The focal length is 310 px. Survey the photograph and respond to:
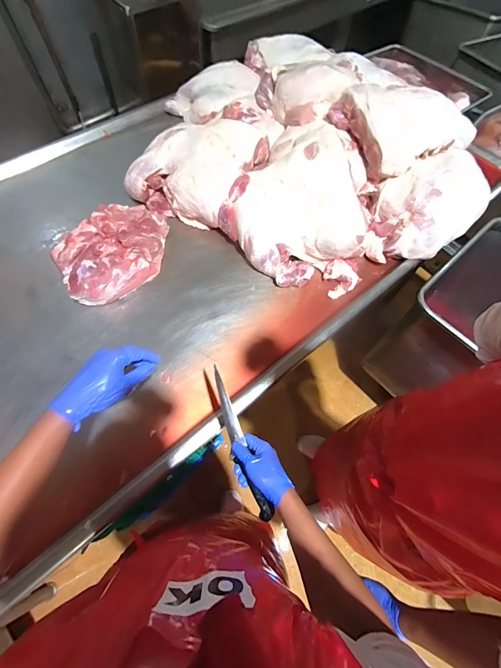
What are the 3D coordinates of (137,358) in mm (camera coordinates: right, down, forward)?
(-178, 38, 485)

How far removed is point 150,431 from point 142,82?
5.516 ft

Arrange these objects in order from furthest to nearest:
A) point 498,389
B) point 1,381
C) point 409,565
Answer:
point 1,381
point 409,565
point 498,389

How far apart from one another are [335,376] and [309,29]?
2124mm

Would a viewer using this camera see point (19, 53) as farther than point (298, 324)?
Yes

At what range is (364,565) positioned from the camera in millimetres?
1264

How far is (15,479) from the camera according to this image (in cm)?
37.7

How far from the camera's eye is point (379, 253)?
900 millimetres

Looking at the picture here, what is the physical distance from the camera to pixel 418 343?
1.201 metres

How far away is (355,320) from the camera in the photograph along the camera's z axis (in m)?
1.830

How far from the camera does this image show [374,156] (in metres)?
0.860

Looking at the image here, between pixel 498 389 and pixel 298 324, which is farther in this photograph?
pixel 298 324

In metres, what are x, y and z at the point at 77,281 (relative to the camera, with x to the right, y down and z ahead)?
(-0.422, -0.129, 0.754)

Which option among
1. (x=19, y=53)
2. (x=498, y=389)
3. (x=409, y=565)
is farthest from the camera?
(x=19, y=53)

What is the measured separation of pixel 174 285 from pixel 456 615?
2.934ft

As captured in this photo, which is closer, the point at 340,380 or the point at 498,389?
the point at 498,389

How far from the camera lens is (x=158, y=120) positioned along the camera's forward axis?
118.4 cm

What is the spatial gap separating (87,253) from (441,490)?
3.040 feet

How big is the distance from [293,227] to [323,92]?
1.564 feet

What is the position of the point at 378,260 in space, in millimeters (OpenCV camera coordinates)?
(373, -215, 900)

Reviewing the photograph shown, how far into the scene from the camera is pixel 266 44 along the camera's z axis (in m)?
1.243

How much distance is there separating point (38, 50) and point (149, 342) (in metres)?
1.803

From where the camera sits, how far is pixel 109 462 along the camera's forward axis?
66.7cm
